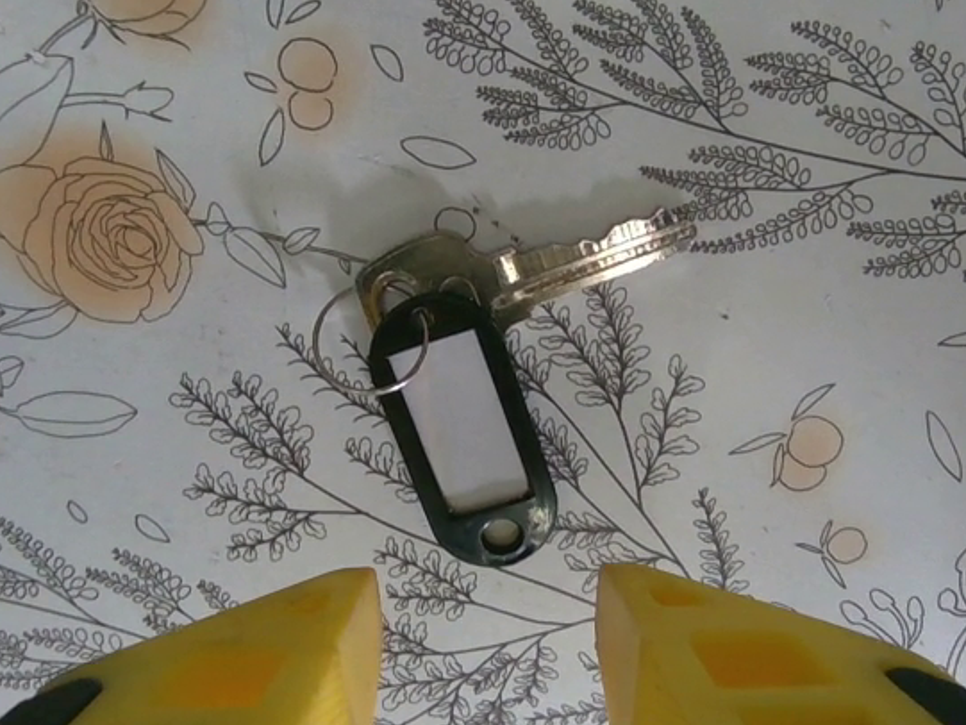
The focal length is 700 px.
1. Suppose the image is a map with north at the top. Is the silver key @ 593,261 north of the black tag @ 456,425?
Yes.
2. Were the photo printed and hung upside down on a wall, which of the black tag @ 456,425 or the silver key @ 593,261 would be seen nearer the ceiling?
The black tag.
